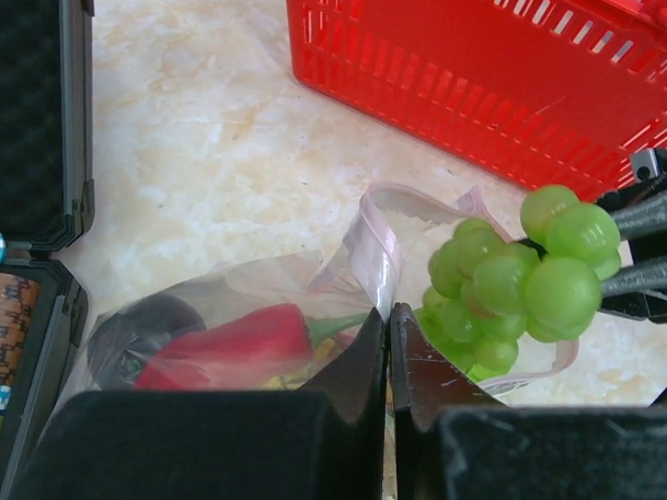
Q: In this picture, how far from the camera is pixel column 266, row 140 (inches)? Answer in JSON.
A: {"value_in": 19.0}
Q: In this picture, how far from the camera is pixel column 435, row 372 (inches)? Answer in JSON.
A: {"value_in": 3.5}
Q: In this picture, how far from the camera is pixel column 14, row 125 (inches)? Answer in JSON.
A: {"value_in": 13.7}
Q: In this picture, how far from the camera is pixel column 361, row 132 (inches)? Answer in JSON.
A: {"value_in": 19.8}
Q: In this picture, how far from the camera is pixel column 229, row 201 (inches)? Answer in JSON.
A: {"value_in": 17.6}
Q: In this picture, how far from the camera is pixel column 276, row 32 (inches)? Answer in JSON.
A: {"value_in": 21.7}
